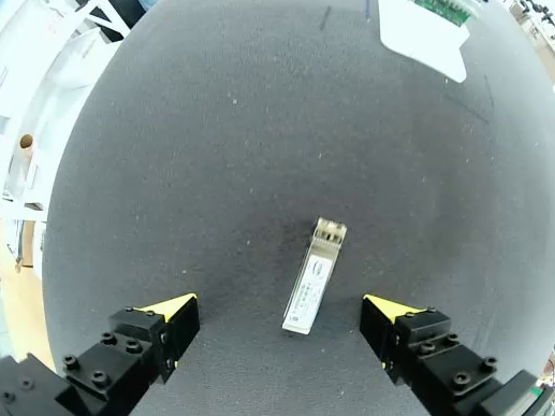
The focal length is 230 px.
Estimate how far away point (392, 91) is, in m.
0.116
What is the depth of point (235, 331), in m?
0.106
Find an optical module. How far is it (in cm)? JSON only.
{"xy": [313, 289], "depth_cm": 10.1}
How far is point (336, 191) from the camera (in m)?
0.112
